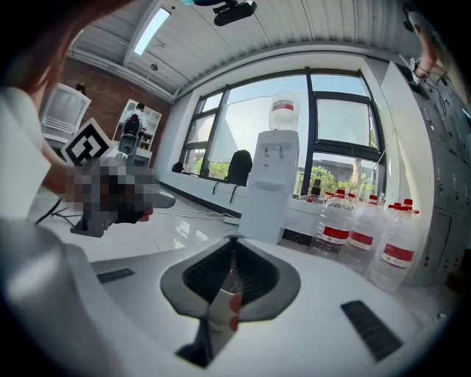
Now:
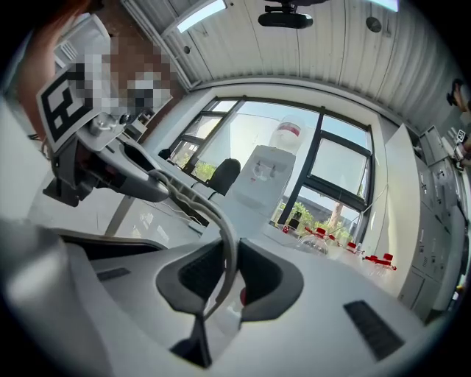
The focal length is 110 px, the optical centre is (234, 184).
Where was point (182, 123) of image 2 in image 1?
[181, 134]
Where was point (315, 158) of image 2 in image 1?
[317, 122]
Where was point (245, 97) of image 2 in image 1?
[228, 86]
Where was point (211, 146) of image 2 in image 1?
[216, 144]
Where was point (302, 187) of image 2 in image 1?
[314, 153]
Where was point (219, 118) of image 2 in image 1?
[213, 115]
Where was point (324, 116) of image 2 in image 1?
[312, 76]
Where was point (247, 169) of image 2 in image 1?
[258, 158]
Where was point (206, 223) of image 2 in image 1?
[239, 215]
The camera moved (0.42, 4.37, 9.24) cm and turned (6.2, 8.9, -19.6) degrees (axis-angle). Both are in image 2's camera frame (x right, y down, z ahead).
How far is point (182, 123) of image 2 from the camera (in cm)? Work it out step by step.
Same point in image 1: (181, 134)
Lens distortion: too large to triangulate
Depth ≈ 227.3 cm
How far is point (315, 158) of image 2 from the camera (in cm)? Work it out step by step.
Same point in image 1: (317, 122)
Lens distortion: too large to triangulate
Depth ≈ 121.5 cm
